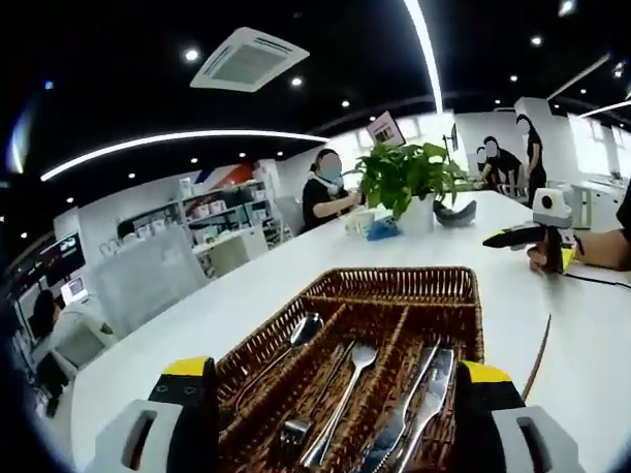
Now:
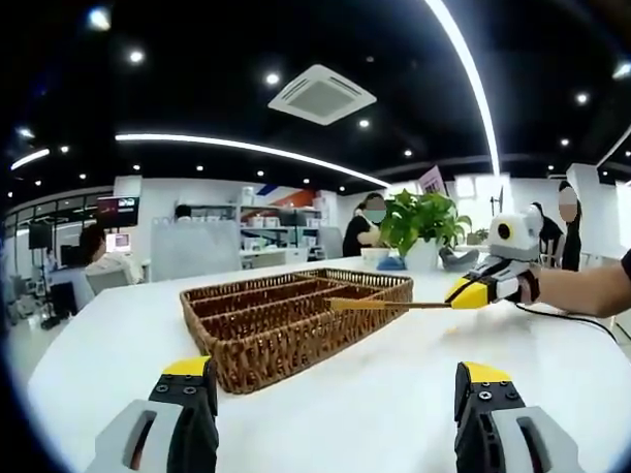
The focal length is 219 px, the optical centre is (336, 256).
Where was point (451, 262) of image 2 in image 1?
[447, 217]
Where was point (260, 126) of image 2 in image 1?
[185, 110]
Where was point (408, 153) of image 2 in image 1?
[346, 104]
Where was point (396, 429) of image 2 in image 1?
out of view
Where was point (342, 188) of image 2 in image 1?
[280, 153]
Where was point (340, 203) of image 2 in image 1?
[280, 169]
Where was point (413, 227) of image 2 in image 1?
[407, 186]
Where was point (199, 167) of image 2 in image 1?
[131, 175]
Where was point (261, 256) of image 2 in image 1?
[218, 247]
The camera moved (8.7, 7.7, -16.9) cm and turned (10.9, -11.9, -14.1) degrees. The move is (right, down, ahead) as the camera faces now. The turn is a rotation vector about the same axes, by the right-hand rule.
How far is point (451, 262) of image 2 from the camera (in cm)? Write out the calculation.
Match in image 1: (447, 217)
Lens distortion: too large to triangulate
Estimated depth: about 74.7 cm
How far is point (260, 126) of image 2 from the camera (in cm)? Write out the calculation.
Match in image 1: (185, 110)
Lens distortion: too large to triangulate
Estimated depth: about 270.1 cm
